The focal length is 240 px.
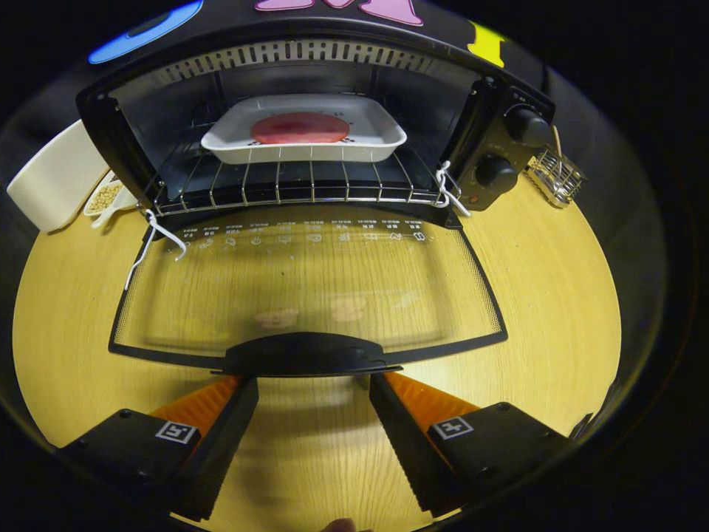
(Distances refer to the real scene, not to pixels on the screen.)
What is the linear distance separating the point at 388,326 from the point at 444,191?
0.122m

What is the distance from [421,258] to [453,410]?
150 millimetres

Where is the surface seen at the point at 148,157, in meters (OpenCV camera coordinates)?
(-0.133, -0.089, 0.102)

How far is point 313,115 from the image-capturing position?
18.0cm

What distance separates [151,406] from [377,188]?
26.7 centimetres

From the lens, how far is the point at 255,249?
184 mm

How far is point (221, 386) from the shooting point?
0.342 ft

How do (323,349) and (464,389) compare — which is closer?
(323,349)

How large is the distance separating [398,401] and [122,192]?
36.0 centimetres

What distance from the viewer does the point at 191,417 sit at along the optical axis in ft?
0.219

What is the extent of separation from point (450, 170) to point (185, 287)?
0.806 feet

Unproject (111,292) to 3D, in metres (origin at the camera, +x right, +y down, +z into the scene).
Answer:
(-0.224, 0.026, 0.138)

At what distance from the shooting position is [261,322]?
0.519 ft

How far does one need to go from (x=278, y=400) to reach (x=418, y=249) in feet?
0.594

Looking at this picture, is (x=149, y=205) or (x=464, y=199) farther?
(x=464, y=199)

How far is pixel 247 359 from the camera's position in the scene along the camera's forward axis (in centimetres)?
10.8

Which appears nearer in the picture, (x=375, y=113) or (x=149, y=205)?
(x=149, y=205)

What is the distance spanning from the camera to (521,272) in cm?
23.8

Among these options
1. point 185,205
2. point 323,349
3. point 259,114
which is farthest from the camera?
point 259,114

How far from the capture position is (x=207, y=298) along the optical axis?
15.8cm

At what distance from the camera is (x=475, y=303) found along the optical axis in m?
0.205

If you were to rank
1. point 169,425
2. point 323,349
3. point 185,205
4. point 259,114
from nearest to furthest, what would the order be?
point 169,425 < point 323,349 < point 185,205 < point 259,114

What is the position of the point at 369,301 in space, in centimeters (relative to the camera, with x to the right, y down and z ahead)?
(1.2, 3.0, 18.1)
